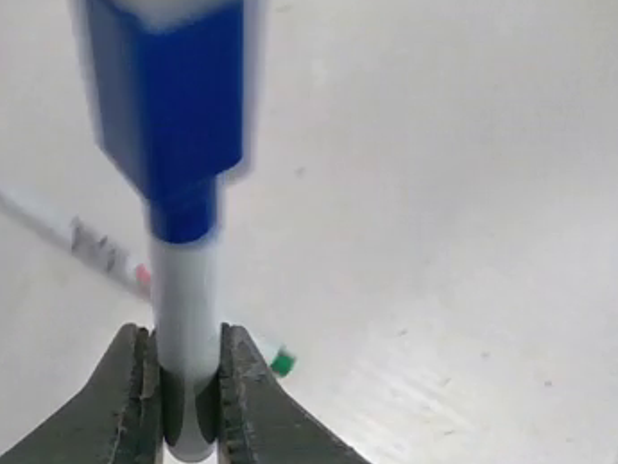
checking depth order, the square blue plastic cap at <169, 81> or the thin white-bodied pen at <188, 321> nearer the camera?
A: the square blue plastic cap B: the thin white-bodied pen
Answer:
A
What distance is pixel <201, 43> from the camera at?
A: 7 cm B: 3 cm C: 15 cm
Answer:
A
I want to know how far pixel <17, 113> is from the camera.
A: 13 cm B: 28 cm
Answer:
B
